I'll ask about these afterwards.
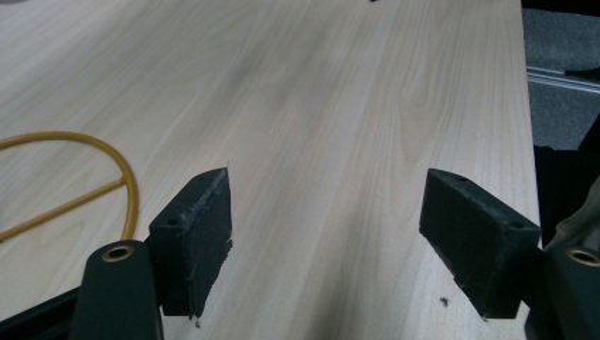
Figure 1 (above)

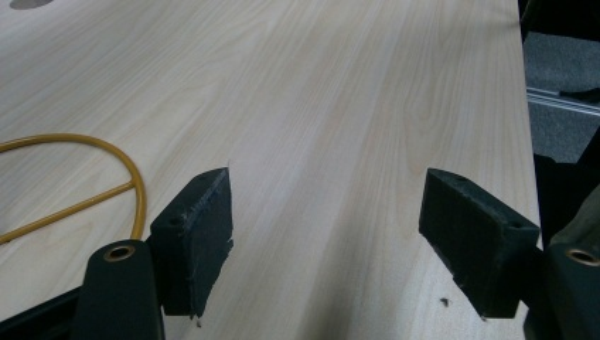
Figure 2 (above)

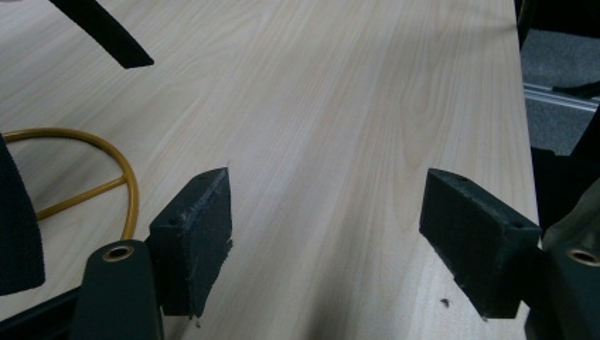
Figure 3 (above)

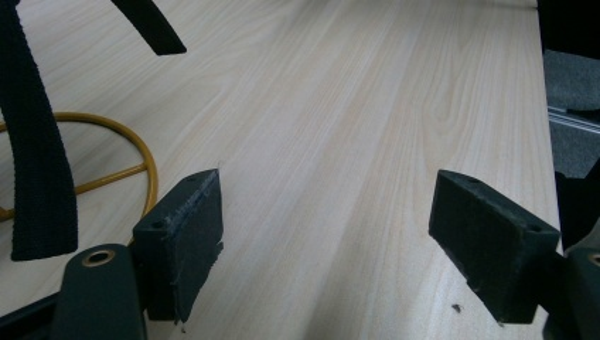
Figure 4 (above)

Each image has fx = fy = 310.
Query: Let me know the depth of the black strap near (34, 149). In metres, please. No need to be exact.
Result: Approximately 0.07 m.
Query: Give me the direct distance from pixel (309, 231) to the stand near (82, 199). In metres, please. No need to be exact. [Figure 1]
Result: Estimated: 0.14 m.
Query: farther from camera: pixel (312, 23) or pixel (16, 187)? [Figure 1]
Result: Pixel (312, 23) is deeper.
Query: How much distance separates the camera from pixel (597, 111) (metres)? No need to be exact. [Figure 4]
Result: Close to 1.16 m.
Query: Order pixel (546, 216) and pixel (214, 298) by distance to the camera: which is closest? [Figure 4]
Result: The nearer one is pixel (214, 298).
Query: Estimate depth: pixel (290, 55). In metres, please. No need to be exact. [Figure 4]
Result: I'd estimate 0.26 m.
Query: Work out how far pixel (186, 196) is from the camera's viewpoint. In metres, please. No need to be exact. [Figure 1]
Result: The depth is 0.08 m.
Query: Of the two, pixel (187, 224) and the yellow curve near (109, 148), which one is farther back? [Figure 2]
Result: The yellow curve near (109, 148) is more distant.
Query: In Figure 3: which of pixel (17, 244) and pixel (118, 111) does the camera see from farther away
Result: It's pixel (118, 111).
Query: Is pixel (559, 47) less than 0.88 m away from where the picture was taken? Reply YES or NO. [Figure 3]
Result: NO
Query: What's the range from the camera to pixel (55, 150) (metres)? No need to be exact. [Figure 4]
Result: About 0.08 m from the camera.
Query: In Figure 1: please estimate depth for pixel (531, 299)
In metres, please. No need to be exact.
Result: It's roughly 0.07 m from the lens.
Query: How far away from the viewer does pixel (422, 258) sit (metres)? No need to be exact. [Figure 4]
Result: The camera is 0.15 m from pixel (422, 258).
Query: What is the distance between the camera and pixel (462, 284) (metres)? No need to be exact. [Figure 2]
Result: About 0.08 m from the camera.
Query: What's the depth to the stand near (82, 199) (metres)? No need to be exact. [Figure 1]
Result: 0.18 m, roughly.
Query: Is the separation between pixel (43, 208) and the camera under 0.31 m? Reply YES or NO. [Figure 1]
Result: YES
